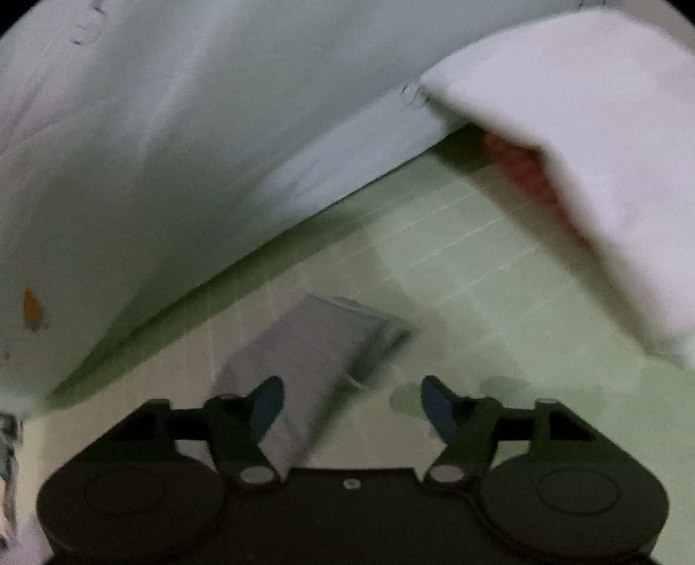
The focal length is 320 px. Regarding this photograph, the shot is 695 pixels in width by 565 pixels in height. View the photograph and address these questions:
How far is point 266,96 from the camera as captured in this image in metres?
0.199

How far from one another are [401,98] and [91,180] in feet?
0.887

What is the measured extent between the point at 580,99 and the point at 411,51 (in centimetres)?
14.5

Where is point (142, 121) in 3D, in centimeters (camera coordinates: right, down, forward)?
(-14.2, -12.2, 15.9)

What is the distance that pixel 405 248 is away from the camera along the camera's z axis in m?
0.273

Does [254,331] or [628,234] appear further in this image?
[254,331]

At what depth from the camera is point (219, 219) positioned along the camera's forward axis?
0.901 ft

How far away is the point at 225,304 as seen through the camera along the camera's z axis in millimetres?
316

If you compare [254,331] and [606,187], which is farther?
[254,331]

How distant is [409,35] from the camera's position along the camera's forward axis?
19.7 centimetres

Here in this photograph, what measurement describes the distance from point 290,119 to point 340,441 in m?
0.242

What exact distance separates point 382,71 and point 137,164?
210mm

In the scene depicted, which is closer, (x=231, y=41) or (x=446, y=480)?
(x=446, y=480)

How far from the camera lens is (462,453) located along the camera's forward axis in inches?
2.52

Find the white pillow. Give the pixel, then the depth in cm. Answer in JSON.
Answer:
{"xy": [608, 183], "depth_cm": 14.2}

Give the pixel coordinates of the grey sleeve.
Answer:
(313,348)

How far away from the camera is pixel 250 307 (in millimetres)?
300

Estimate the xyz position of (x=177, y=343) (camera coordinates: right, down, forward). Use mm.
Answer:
(-189, 42, 312)

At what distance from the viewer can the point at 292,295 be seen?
289 millimetres
